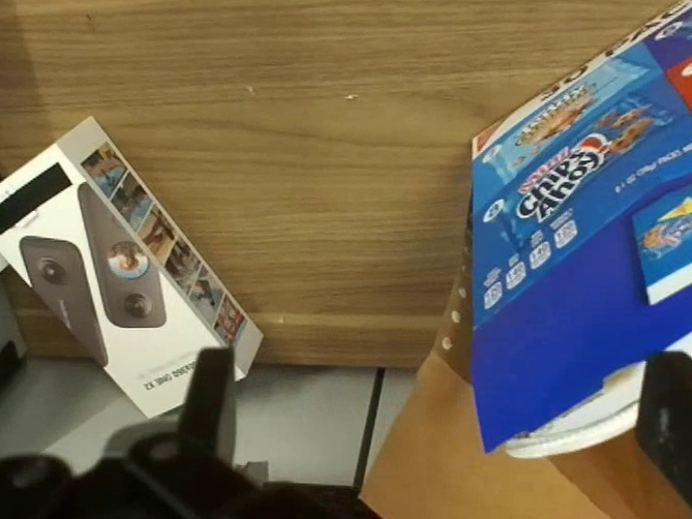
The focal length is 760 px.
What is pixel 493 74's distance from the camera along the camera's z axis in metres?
0.514

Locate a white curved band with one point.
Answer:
[578,434]

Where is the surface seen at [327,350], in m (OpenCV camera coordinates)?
(-0.017, 0.080, 0.658)

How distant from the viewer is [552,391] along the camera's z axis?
0.261 metres

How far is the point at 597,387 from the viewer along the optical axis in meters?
0.246

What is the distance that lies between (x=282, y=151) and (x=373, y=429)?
0.768 ft

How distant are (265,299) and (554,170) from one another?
317 mm

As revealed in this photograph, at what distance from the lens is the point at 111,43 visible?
0.542 meters

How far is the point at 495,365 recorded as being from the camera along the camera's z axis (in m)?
0.300

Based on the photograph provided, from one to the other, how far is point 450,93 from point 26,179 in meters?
0.308

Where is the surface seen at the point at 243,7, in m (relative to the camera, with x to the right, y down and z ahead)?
(-0.070, -0.171, 0.515)

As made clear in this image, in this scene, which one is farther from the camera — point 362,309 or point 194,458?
point 362,309

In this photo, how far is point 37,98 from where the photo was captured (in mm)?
572

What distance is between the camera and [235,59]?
53.4 centimetres

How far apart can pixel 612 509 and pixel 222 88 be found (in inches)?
14.57

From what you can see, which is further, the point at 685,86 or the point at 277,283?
the point at 277,283

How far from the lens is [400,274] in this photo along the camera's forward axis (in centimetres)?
60.7

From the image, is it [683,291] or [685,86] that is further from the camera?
[685,86]
